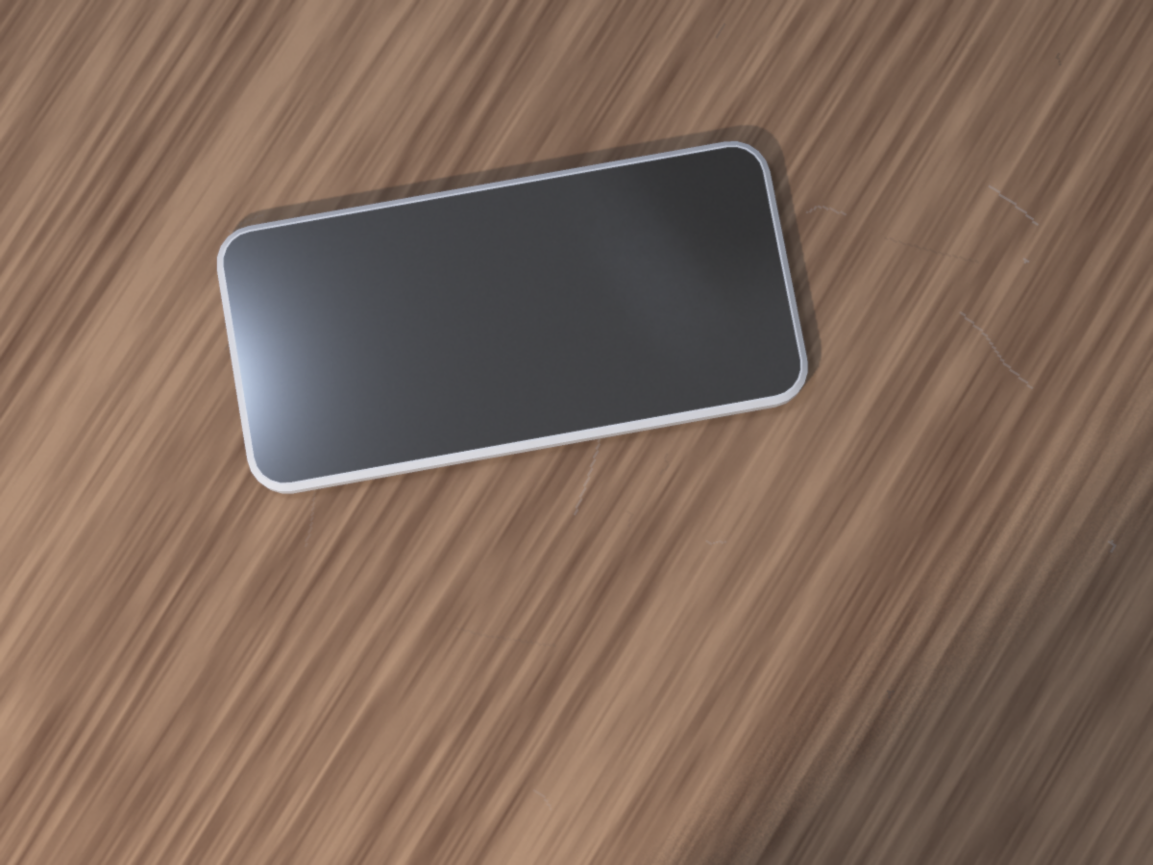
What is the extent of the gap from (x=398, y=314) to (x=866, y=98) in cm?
13.8

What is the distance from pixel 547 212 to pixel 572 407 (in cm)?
5.2

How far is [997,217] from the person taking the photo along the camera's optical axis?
1.942 feet

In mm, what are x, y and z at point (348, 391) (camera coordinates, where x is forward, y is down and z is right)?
(578, -11, -59)

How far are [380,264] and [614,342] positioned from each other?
0.065 metres

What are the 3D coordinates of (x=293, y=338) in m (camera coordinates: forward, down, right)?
(0.580, -0.024, -0.074)

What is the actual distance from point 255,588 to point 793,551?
140 millimetres

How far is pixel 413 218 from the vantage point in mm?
585

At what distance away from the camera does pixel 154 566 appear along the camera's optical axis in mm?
580

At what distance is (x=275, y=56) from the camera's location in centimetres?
60.0

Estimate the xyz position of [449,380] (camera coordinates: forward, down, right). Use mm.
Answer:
(578, -14, -33)

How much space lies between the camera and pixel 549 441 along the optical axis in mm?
577

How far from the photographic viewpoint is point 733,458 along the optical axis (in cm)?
58.3

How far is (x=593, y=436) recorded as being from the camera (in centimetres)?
57.8

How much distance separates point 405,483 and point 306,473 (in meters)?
0.027

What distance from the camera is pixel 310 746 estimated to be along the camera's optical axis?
573 mm

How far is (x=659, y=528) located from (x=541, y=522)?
0.101 ft

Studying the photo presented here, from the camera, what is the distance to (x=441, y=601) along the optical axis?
57.8 cm
